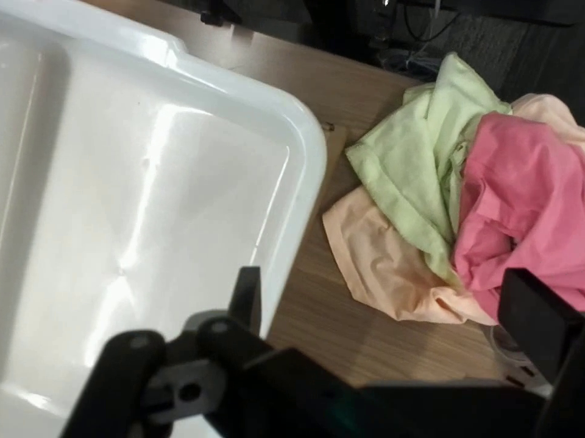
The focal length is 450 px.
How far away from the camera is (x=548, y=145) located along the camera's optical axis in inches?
18.20

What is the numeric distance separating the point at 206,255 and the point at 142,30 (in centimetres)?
17.8

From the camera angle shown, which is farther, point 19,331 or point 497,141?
point 497,141

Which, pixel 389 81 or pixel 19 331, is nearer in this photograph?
pixel 19 331

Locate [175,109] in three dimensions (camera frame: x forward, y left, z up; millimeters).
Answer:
(345, 89, 84)

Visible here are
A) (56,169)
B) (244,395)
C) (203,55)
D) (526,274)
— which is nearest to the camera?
(244,395)

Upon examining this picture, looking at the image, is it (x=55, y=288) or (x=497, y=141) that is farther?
(x=497, y=141)

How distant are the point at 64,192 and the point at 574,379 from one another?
15.00 inches

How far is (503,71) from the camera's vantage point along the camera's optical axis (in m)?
1.23

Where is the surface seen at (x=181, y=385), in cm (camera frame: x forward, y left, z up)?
(11.1, 2.8, -4.2)

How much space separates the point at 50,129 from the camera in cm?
36.5

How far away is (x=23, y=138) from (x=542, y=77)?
127.9 cm

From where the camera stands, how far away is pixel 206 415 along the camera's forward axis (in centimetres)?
11.5

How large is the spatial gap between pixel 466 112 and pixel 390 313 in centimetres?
27.3

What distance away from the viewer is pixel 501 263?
19.33 inches

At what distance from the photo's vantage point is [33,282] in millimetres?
392

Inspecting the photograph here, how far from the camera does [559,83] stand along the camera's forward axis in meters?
1.21

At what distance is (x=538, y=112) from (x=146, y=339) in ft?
1.71

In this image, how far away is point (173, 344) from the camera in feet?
0.38

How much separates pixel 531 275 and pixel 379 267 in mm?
453

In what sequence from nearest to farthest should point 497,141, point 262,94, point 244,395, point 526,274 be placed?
point 244,395
point 526,274
point 262,94
point 497,141

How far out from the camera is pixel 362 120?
0.58 m

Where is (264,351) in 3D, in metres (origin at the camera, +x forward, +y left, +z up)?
(0.100, 0.006, -0.030)
